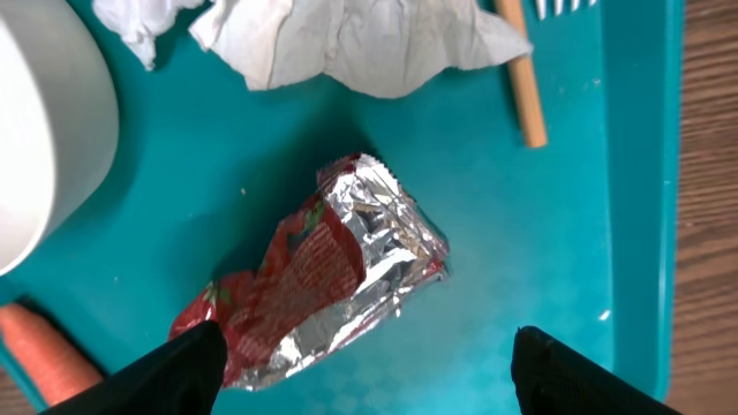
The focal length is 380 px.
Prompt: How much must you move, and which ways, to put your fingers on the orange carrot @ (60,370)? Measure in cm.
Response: Left by 14.8 cm / down by 7.6 cm / forward by 5.5 cm.

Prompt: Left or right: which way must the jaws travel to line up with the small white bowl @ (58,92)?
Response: Left.

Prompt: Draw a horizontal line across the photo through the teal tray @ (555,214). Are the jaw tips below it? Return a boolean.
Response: True.

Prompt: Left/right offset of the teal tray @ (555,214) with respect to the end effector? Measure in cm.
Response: Right by 7.5 cm.

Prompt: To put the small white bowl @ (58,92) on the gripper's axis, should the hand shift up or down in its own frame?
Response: Up.

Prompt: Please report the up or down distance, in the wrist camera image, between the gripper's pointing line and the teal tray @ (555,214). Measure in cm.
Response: Up by 0.4 cm.

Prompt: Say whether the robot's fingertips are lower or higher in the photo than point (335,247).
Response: Lower.

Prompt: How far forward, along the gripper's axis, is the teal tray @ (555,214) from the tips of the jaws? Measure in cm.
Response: 6.3 cm.

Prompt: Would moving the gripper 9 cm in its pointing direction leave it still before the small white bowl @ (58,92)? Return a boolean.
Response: False

